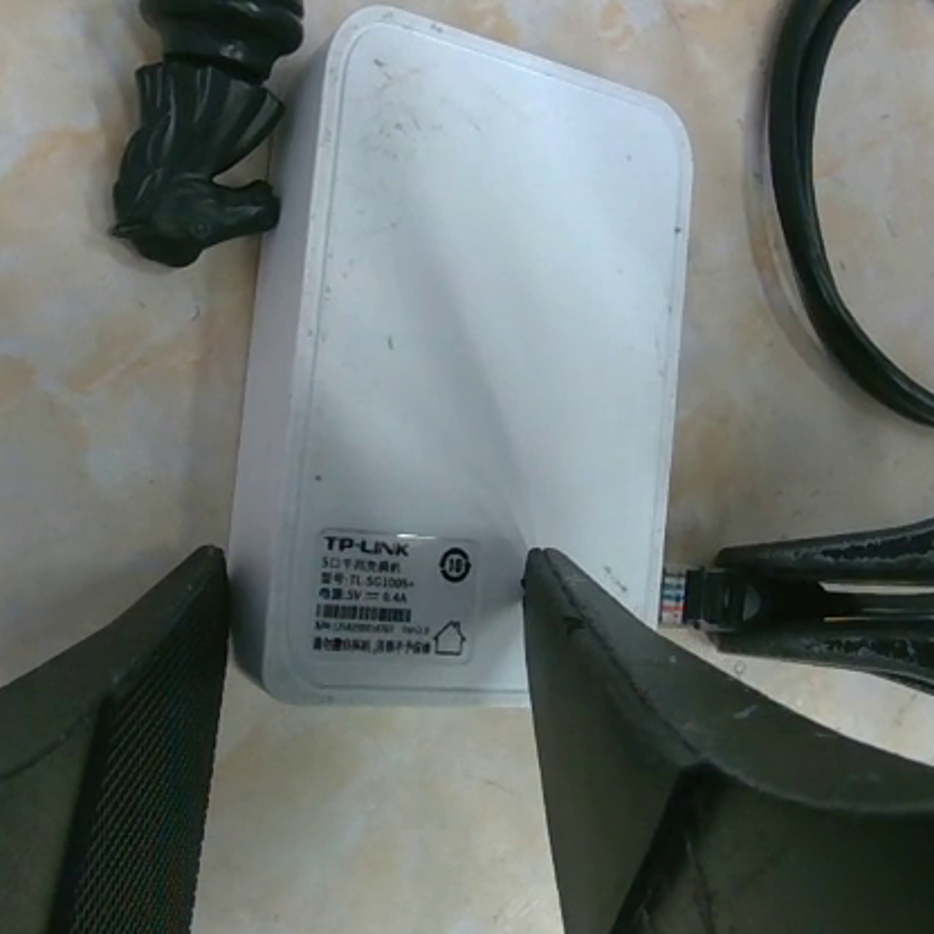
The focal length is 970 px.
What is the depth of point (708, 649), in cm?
19.7
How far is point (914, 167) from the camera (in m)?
0.228
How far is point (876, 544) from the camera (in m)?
0.164
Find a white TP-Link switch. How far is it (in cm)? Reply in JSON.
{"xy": [461, 362], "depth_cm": 14.7}
